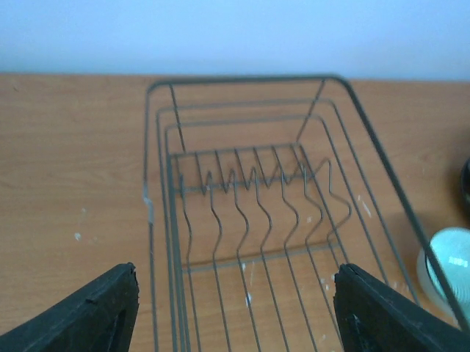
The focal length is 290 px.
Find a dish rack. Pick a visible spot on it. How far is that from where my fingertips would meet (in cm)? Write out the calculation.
Where the fingertips would meet: pixel (236, 281), depth ≈ 9.5 cm
Dish rack: pixel (272, 203), depth ≈ 40.3 cm
Ahead = object depth − fingertip depth = 40.3 − 9.5 = 30.8 cm
Right of the fingertips ≈ 5.4 cm
Down from the fingertips ≈ 0.3 cm
Total distance = √(ahead² + right² + down²) = √(30.8² + 5.4² + 0.3²) = 31.3 cm
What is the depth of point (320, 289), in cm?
35.2
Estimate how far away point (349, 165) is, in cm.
45.6
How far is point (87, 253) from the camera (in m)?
0.339
